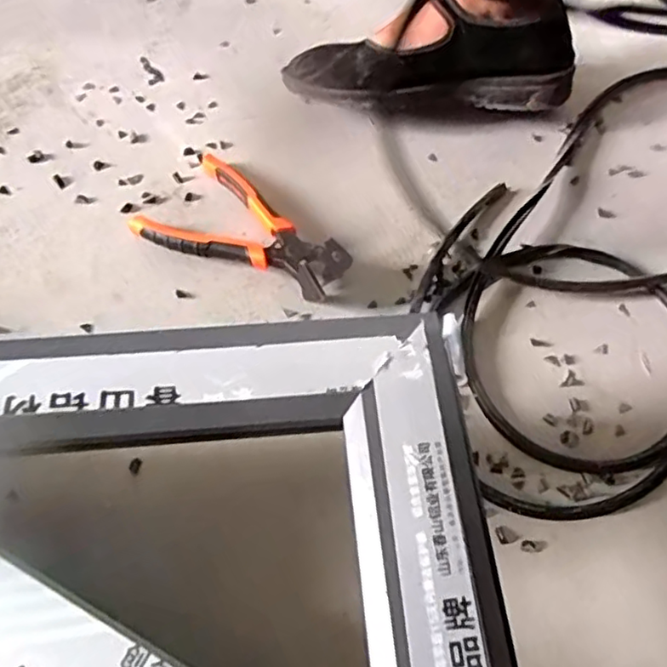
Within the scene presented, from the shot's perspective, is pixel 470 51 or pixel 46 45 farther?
pixel 46 45

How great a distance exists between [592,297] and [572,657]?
0.830 feet

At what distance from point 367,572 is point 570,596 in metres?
0.213

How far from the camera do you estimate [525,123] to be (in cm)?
56.3

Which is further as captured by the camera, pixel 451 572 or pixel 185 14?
pixel 185 14

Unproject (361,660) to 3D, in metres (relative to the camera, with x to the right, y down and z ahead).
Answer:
(0.016, 0.188, 0.357)

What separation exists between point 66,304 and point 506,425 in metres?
0.327

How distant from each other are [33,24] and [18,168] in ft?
0.634

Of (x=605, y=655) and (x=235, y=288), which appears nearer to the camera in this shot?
(x=605, y=655)

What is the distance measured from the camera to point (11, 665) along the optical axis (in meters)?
0.274

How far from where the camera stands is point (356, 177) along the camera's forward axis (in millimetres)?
540

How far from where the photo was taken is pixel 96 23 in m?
0.617

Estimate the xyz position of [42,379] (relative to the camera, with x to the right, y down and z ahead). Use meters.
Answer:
(-0.120, 0.019, 0.256)

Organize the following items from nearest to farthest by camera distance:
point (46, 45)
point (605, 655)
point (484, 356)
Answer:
point (605, 655) → point (484, 356) → point (46, 45)

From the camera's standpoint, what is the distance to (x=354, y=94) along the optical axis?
0.530 metres

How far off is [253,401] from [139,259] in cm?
26.4

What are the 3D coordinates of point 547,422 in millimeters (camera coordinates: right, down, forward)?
(147, 61, 428)

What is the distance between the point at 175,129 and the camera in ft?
1.817

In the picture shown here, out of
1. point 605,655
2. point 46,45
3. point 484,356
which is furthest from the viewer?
point 46,45

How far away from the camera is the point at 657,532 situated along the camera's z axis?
1.302 ft

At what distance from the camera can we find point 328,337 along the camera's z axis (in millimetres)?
272

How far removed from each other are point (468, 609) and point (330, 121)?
0.463 metres

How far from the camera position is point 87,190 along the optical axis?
0.515 m
